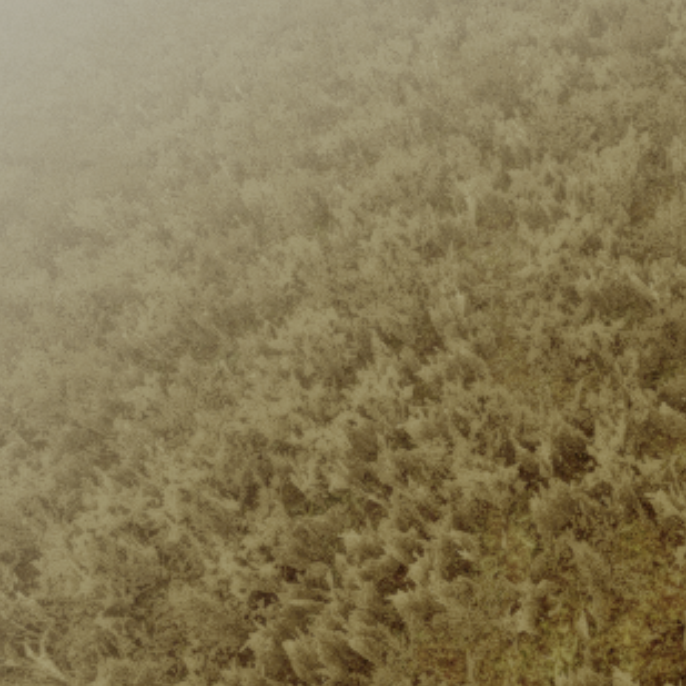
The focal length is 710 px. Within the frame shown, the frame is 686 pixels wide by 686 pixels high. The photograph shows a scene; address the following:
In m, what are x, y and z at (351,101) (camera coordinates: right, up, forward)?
(0.11, 2.79, 7.91)

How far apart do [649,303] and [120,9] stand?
1342cm

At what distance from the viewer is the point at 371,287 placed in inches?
207

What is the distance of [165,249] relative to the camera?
24.1 ft

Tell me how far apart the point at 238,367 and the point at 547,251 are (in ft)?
8.64

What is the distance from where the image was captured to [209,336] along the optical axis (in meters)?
6.55

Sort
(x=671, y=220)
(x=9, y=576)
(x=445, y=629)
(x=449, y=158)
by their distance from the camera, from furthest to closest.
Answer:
(x=449, y=158) > (x=9, y=576) > (x=671, y=220) > (x=445, y=629)

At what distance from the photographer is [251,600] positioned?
15.3ft

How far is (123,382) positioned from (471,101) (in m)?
3.90

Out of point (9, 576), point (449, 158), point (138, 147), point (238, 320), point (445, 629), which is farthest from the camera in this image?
point (138, 147)

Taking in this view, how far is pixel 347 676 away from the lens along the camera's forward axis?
13.6 ft

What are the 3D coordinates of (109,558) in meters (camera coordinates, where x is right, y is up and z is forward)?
(-1.43, -1.32, 5.04)

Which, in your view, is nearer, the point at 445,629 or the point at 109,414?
the point at 445,629

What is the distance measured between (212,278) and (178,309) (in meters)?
0.69

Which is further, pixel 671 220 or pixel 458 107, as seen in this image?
pixel 458 107

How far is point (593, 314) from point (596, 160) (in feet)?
4.30

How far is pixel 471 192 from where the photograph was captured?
581 cm

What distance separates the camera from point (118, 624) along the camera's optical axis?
4.89m

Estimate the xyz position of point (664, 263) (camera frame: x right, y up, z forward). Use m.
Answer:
(2.11, 0.52, 4.37)

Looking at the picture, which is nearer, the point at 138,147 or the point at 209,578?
the point at 209,578

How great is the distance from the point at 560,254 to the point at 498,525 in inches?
70.4

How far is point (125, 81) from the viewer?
11.2 m

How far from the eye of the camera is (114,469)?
583 centimetres
